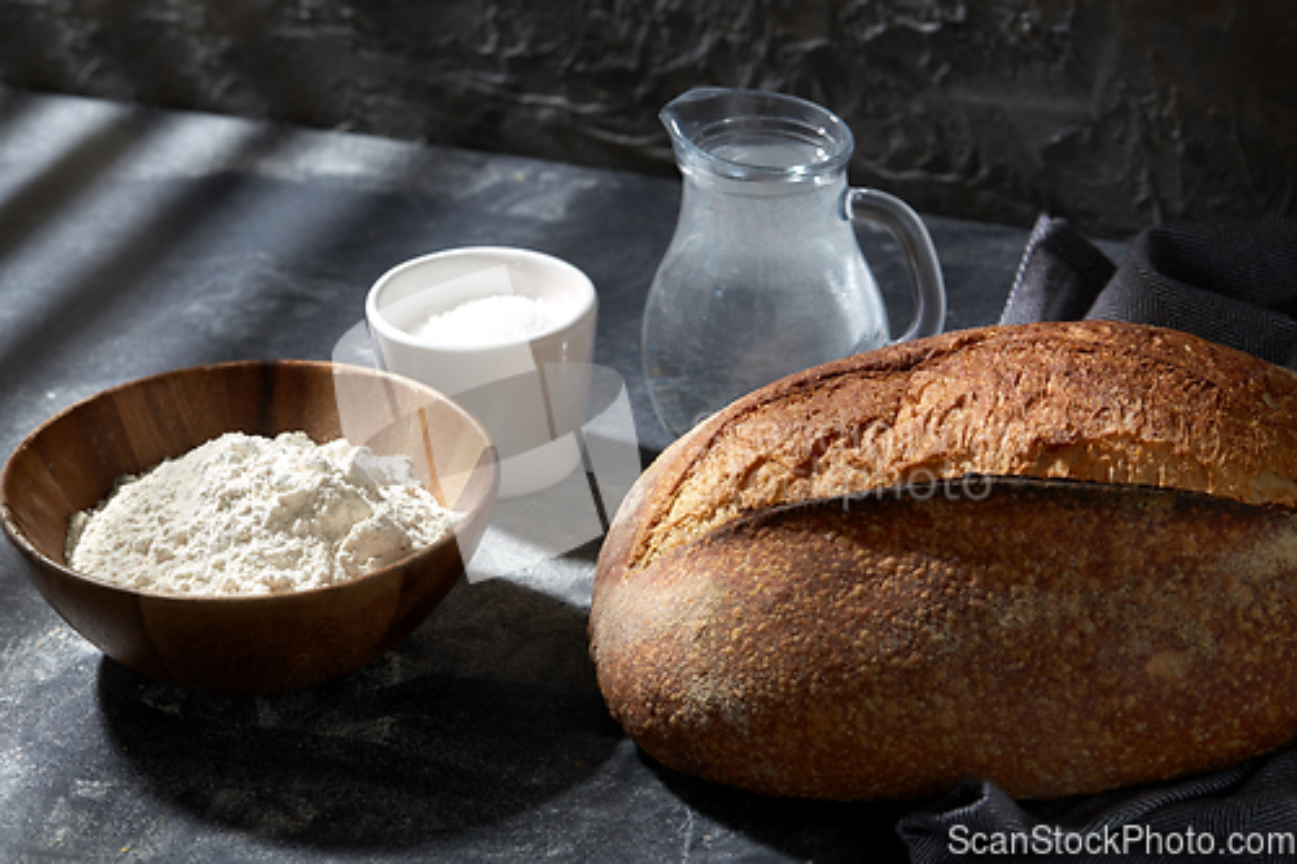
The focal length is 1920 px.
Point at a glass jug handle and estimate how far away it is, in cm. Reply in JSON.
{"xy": [914, 255], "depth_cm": 76.0}
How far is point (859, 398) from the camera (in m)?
0.65
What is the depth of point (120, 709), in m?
0.68
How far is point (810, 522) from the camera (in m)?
0.63
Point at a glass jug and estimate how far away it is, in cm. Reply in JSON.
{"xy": [769, 255], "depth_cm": 75.3}
